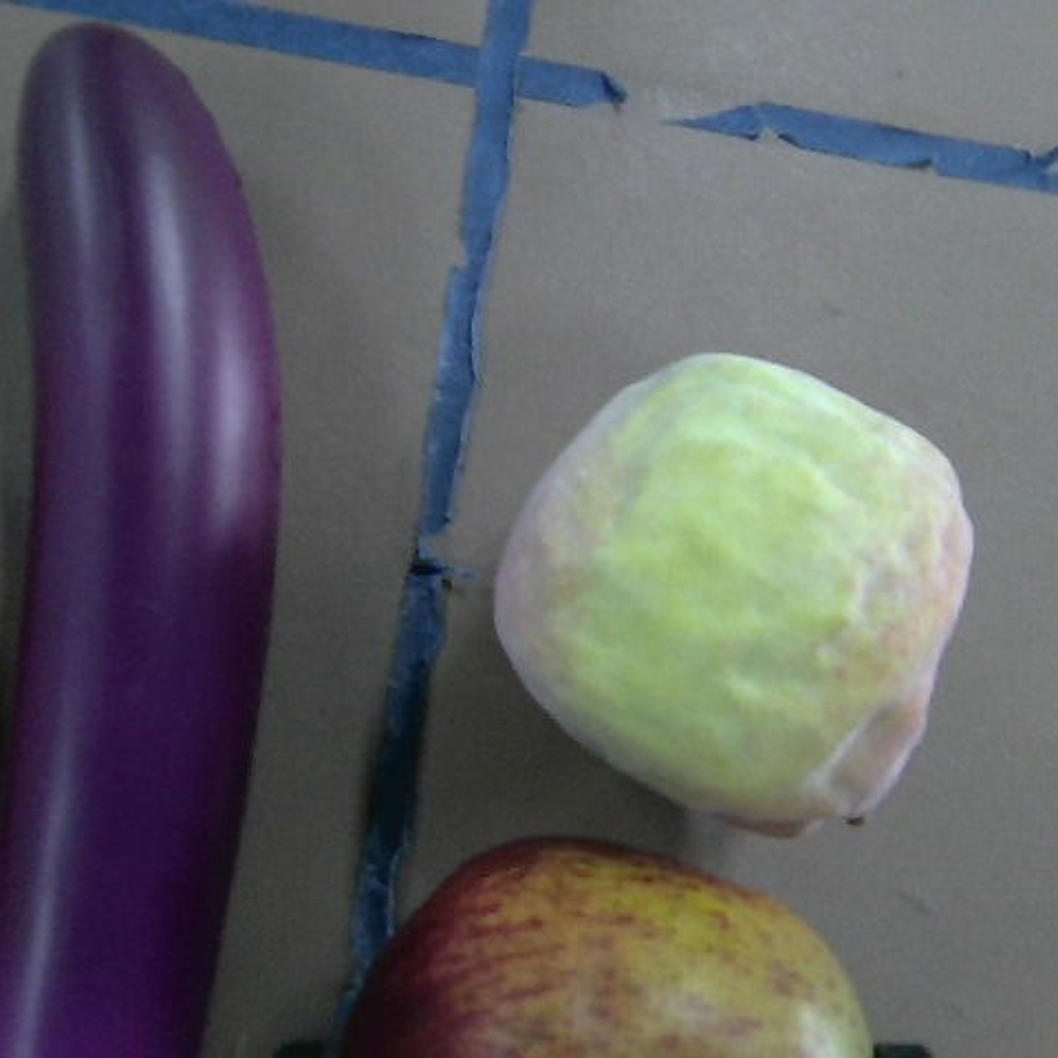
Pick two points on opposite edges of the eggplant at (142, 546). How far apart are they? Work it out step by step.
Real span ≈ 4.1 cm
Edges: (29, 540), (273, 555)
Span in the image = √((273 − 29)² + (555 − 540)²) = 244 px
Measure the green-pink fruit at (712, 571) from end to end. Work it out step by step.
Real span ≈ 6.3 cm
Edges: (541, 479), (931, 689)
Span in the image = √((931 − 541)² + (689 − 479)²) = 443 px
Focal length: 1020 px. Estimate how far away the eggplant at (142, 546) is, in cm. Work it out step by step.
Distance = focal length × real span ÷ span in the image = 1020 × 4.1 ÷ 244 = 17.1 cm
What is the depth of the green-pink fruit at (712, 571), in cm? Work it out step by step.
Distance = focal length × real span ÷ span in the image = 1020 × 6.3 ÷ 443 = 14.5 cm
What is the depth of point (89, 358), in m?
0.17
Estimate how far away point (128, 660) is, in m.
0.17
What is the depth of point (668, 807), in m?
0.20
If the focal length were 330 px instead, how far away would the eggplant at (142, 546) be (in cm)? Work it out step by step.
Distance = focal length × real span ÷ span in the image = 330 × 4.1 ÷ 244 = 5.5 cm
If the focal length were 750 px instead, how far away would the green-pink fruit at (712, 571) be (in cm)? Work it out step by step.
Distance = focal length × real span ÷ span in the image = 750 × 6.3 ÷ 443 = 10.7 cm
